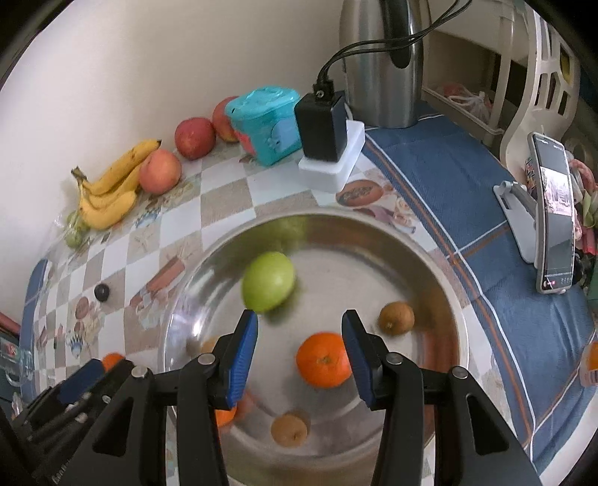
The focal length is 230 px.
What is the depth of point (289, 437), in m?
0.12
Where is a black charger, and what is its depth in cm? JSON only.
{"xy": [320, 113], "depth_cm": 17.0}
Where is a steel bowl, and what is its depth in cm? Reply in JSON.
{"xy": [351, 260], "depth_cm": 19.2}
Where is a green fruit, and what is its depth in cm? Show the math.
Pixel: (268, 279)
Opposite edges: (244, 304), (289, 259)
Span in pixels = √((289 − 244)² + (304 − 259)²) = 64 px
Real span ≈ 5.1 cm
Distance from the camera = focal length × real span / span in pixels = 230 × 5.1 / 64 = 18.3 cm
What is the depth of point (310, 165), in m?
0.23
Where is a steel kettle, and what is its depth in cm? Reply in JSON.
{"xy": [383, 81], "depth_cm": 23.8}
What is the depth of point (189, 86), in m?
0.29
